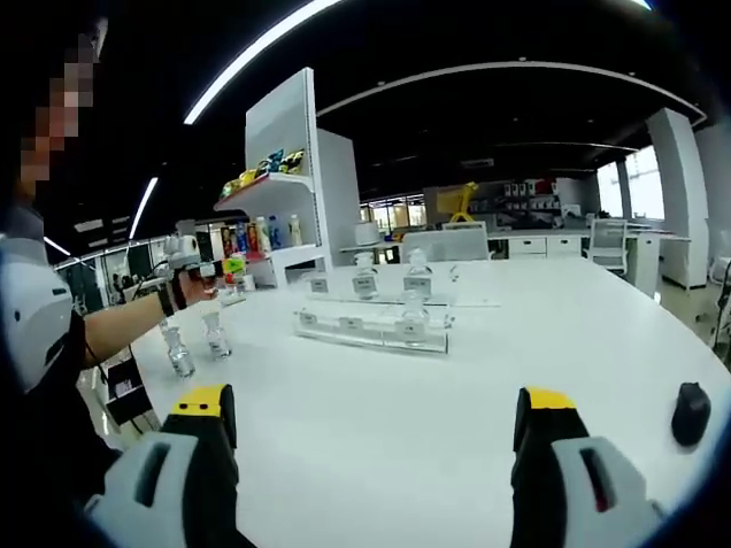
viewer distance to pixel (281,179): 1076 millimeters
depth of pixel (277,445): 204 millimeters
distance from camera to pixel (316,321): 487 millimeters
